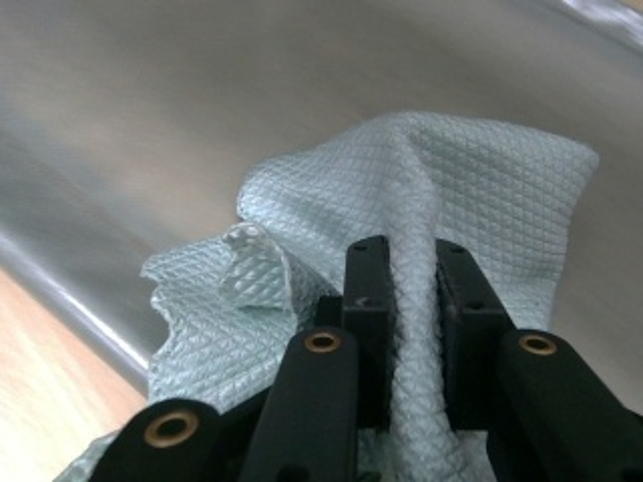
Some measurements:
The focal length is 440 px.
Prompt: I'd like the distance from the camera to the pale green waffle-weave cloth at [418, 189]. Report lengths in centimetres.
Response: approx. 8.4 cm

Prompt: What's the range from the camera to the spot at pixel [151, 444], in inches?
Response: approx. 2.1 in

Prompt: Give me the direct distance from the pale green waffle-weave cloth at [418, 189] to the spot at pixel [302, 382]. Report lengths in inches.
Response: approx. 1.7 in

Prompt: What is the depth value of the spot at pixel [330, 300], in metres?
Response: approx. 0.084 m

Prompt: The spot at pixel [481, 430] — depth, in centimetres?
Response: approx. 6.7 cm

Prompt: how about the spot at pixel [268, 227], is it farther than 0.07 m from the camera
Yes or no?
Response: yes

